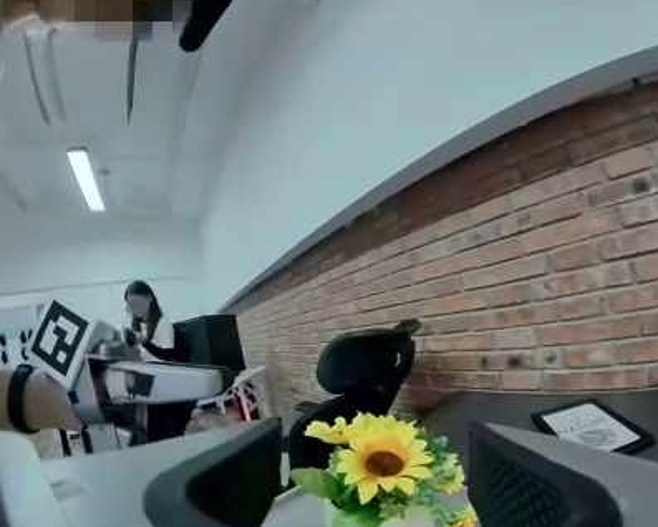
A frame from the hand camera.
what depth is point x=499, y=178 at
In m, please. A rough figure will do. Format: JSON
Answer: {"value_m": 0.54}
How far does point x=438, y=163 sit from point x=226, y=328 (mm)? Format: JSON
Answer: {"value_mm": 1661}
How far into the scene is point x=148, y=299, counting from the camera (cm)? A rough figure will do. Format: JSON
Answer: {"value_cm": 149}
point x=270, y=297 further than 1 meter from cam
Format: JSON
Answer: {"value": true}
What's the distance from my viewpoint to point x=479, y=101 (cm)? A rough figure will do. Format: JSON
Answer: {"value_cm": 46}
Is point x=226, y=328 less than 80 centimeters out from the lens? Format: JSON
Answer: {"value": false}
